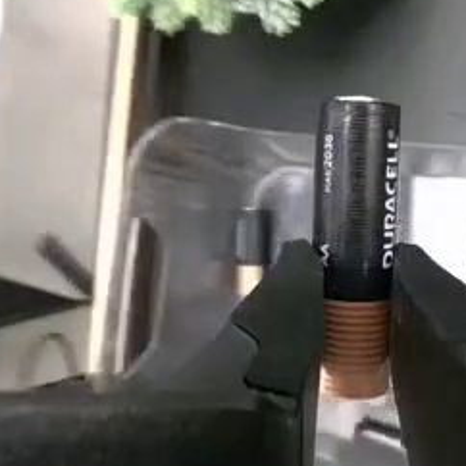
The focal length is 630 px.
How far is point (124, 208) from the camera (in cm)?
30.0
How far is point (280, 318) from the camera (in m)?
0.07
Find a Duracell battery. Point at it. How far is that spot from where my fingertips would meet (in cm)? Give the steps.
Where the fingertips would meet: at (355, 278), depth ≈ 11.0 cm
Duracell battery: at (359, 122), depth ≈ 10.6 cm
Forward = object depth − fingertip depth = 10.6 − 11.0 = -0.4 cm
Right of the fingertips ≈ 0.0 cm
Down from the fingertips ≈ -2.7 cm
Straight-line distance = √(forward² + right² + down²) = √((-0.4)² + 0.0² + (-2.7)²) = 2.7 cm
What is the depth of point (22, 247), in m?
1.57
